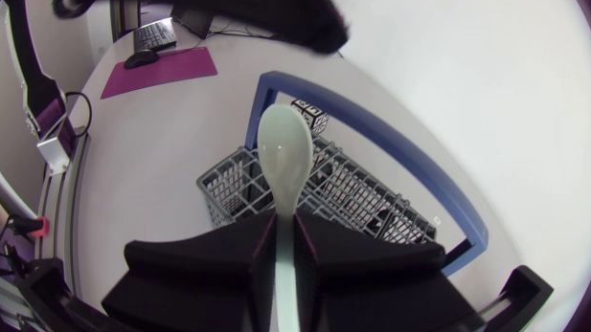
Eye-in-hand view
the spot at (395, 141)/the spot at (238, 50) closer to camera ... the spot at (395, 141)
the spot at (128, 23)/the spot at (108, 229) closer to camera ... the spot at (108, 229)
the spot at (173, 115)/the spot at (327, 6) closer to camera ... the spot at (327, 6)
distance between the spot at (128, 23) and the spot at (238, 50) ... 396.6 centimeters
